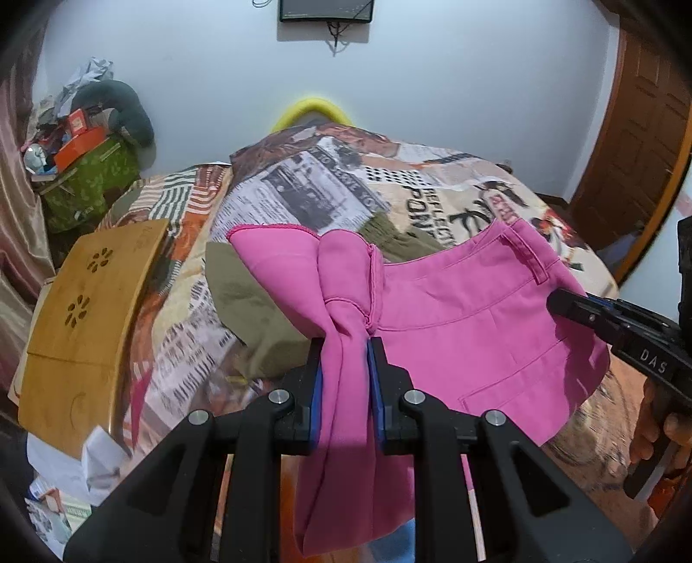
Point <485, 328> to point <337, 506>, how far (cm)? 13.6
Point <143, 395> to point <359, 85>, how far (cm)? 137.8
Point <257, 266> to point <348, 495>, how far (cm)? 10.9
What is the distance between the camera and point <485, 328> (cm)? 15.6
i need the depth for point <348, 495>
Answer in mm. 79
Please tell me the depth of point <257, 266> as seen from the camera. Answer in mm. 121
